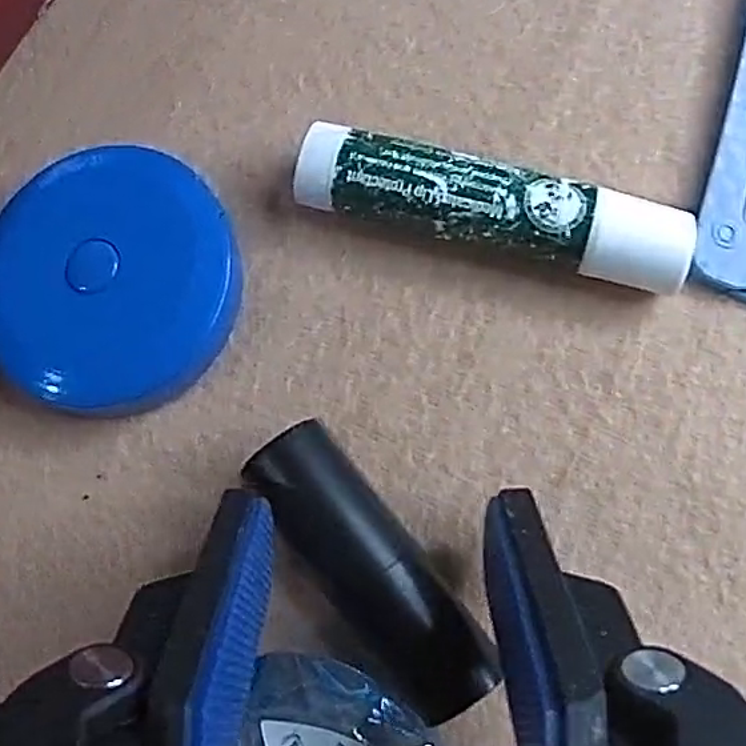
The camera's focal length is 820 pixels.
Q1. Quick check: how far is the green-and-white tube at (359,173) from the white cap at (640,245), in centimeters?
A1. 4.9

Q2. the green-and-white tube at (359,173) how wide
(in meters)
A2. 0.014

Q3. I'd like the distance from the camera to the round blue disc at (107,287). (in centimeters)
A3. 13.7

